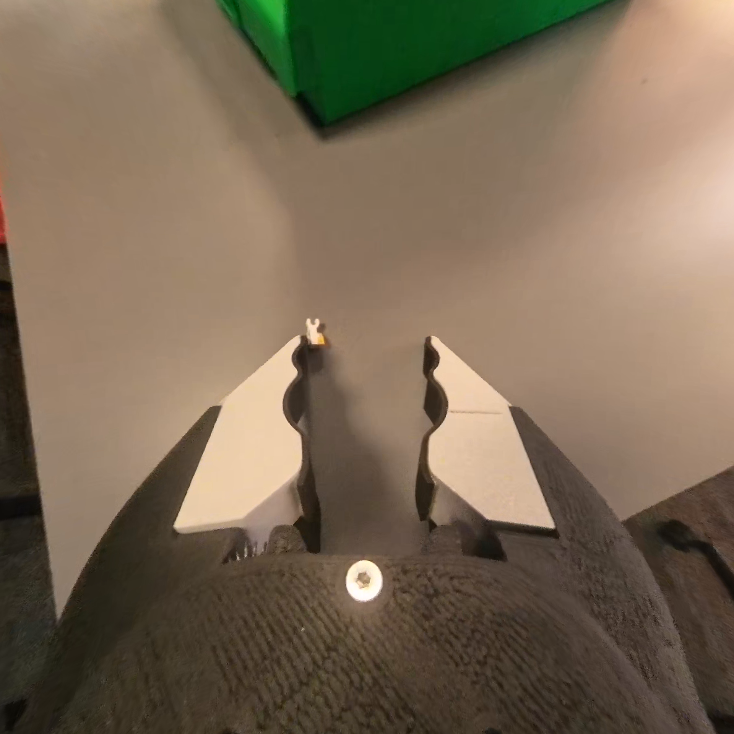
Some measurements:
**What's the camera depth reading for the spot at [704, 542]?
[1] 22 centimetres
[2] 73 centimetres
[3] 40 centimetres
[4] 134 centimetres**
2

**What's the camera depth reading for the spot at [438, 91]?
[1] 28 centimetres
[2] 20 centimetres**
2

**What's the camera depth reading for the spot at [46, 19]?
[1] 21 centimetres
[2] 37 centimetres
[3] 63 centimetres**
1

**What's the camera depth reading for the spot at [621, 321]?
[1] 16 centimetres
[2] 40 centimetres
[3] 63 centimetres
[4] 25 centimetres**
1

